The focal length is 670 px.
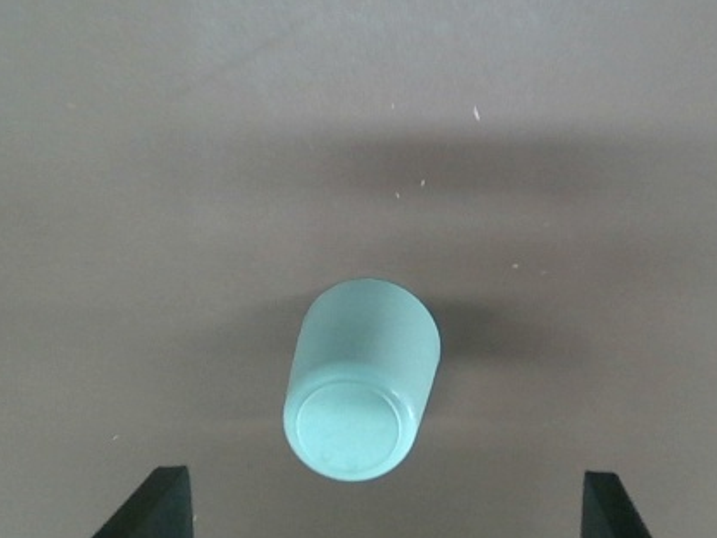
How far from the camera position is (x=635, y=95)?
0.990 feet

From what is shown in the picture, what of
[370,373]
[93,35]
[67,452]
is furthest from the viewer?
[67,452]

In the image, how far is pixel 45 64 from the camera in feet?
1.097

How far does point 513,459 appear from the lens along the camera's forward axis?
373 millimetres

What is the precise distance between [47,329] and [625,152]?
318mm

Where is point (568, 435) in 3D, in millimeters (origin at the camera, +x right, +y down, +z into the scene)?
(117, 93, 364)

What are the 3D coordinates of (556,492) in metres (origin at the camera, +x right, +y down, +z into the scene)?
(0.114, 0.129, 0.377)

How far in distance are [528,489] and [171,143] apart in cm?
27.1

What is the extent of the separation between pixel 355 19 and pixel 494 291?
0.151 metres

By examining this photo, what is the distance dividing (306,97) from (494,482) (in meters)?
0.236

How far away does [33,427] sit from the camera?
0.402 m

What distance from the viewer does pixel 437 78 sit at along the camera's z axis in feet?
1.023

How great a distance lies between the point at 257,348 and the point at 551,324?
15.8 centimetres

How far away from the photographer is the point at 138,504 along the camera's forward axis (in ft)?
0.457

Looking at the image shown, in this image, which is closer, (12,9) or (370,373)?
(370,373)

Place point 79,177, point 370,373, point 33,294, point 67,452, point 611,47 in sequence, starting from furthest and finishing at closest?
point 67,452 → point 33,294 → point 79,177 → point 611,47 → point 370,373

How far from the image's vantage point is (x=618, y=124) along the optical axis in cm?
30.7

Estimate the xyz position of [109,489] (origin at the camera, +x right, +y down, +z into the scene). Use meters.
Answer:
(-0.144, 0.128, 0.411)

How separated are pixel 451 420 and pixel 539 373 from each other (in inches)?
2.18

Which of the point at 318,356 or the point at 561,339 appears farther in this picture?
the point at 561,339

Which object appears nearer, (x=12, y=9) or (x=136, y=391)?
(x=12, y=9)

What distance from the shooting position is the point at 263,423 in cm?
38.4

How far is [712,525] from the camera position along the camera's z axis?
37.2 cm
